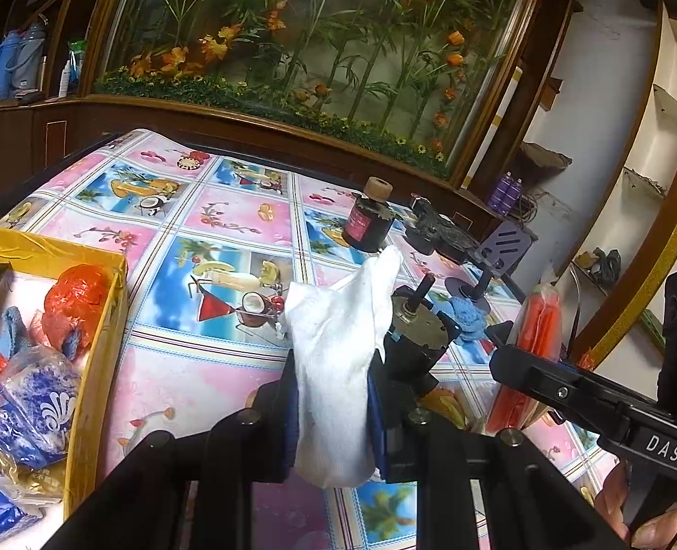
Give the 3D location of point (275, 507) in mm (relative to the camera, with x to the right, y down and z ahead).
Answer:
(-34, 126, 126)

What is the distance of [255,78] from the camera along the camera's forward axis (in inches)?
41.18

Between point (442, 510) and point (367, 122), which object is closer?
point (442, 510)

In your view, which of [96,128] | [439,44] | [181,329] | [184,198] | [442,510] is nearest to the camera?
[442,510]

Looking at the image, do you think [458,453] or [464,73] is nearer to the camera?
[458,453]

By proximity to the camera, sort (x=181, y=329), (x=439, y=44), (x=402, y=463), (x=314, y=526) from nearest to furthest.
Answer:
(x=402, y=463) < (x=314, y=526) < (x=181, y=329) < (x=439, y=44)

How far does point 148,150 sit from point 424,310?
494 millimetres

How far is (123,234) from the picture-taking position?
25.0cm

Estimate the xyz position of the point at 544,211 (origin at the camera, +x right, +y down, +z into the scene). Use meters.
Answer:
(1.225, -0.379, 1.480)

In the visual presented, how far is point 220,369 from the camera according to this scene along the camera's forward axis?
7.41 inches

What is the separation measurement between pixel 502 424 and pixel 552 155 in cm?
183.9

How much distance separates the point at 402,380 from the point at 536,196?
6.043 ft

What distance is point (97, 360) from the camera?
11.7cm

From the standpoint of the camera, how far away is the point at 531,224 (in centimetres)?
155.8

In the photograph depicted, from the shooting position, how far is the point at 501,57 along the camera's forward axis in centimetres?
106.6

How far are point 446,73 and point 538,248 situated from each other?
109.7cm

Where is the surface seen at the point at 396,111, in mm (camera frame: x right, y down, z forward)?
(276, -769, 1259)

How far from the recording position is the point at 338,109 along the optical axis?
119.8cm

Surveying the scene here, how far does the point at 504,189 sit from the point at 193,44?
1609mm

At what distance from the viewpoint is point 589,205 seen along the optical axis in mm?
1177

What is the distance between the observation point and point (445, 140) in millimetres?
1360

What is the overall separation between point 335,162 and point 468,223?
768 millimetres
